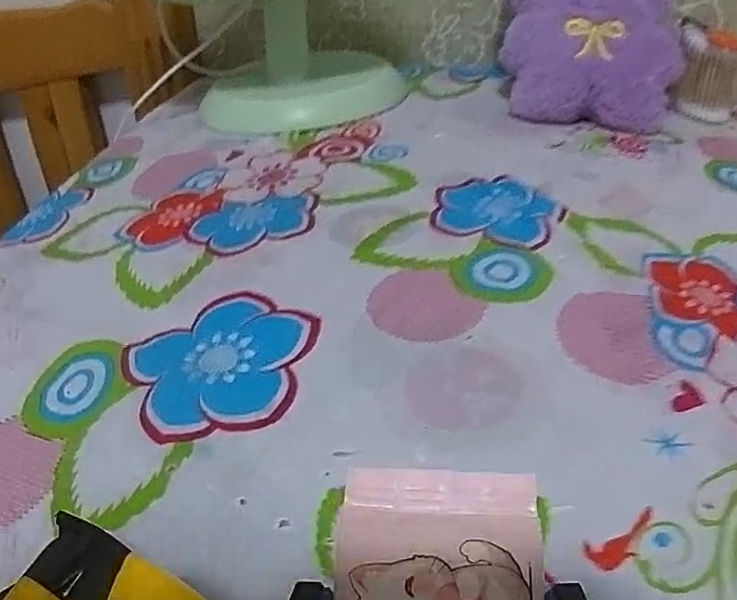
Question: Along the viewing direction, how far away is the spot at pixel 705,271?
Answer: ~31.5cm

Question: Compute the norm of the vector from the spot at pixel 72,400 to the spot at pixel 705,271.
Answer: ~31.1cm

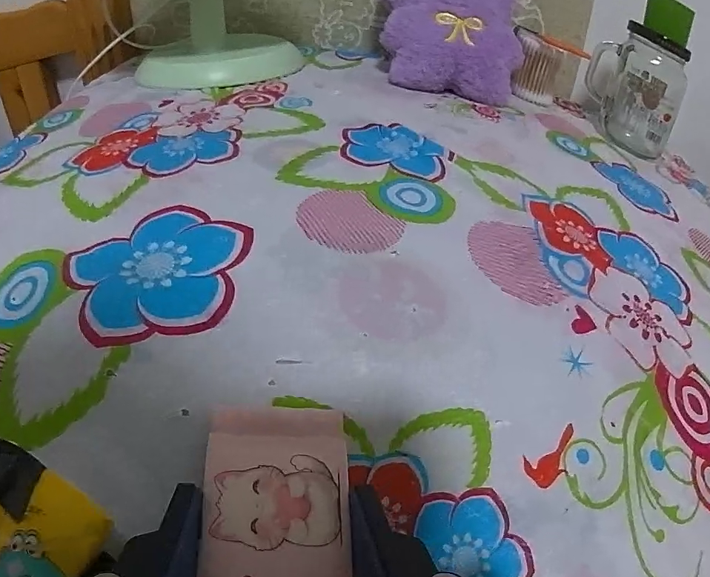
Question: Along the viewing direction, how far away is the spot at pixel 439,247?
Answer: ~21.8cm

Question: Compute the norm of the vector from the spot at pixel 251,49 to the spot at pixel 306,257.
Answer: ~31.6cm

